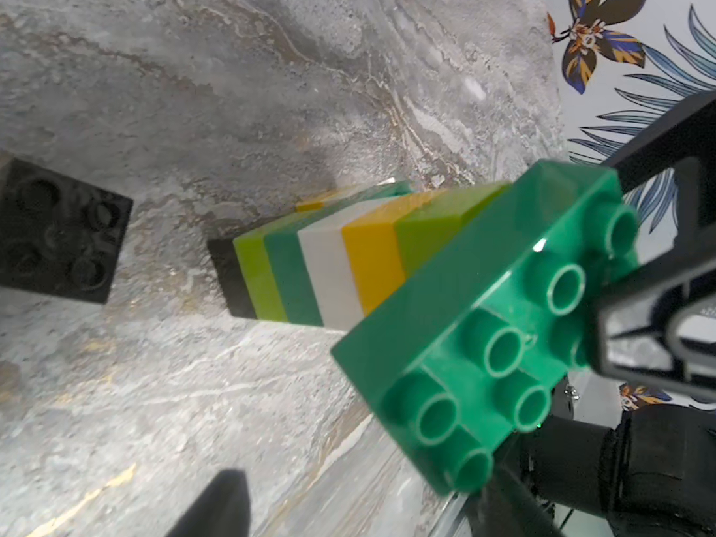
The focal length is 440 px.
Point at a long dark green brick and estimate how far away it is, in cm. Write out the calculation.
Pixel: (488, 323)
Edges: (389, 434), (629, 206)
Size in the image = √((629 - 389)² + (434 - 206)²) = 331 px
Actual size ≈ 6.3 cm
Depth = focal length · actual size / size in the image = 440 · 6.3 / 331 = 8.4 cm
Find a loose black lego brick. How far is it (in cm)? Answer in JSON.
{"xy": [47, 231], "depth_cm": 11.9}
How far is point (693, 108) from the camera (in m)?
0.133
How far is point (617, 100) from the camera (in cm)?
51.6
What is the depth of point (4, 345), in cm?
12.7
